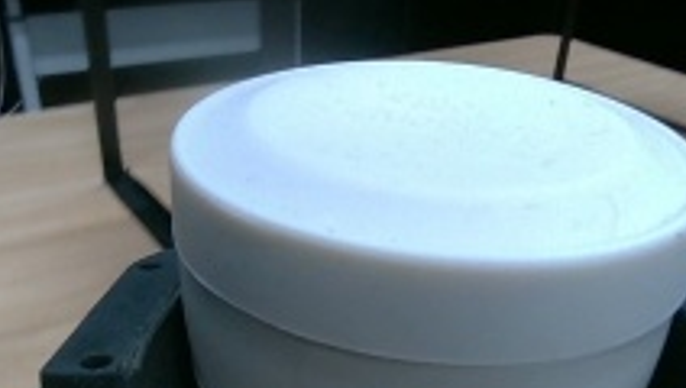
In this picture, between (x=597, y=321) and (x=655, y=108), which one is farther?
(x=655, y=108)

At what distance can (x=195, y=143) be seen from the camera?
0.230ft

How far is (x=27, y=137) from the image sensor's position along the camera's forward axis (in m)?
0.462

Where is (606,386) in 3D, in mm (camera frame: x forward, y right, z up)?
(64, 24, -18)

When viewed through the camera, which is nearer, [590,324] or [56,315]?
[590,324]

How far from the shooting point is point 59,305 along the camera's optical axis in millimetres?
298

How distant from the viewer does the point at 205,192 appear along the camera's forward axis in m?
0.063

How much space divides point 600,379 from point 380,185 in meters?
0.027

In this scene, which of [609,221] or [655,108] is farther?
[655,108]

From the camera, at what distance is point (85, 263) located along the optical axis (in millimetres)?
328

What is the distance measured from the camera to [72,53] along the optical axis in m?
1.578

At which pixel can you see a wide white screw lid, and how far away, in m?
(435,337), 0.056 m

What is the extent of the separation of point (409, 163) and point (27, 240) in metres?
0.322

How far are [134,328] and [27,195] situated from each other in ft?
1.141

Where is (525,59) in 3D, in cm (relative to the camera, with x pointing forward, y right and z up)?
(66.3, 16.8, 12.3)

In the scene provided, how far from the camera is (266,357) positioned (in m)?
0.063

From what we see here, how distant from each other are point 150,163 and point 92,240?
0.085 metres

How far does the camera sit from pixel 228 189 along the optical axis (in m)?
0.062
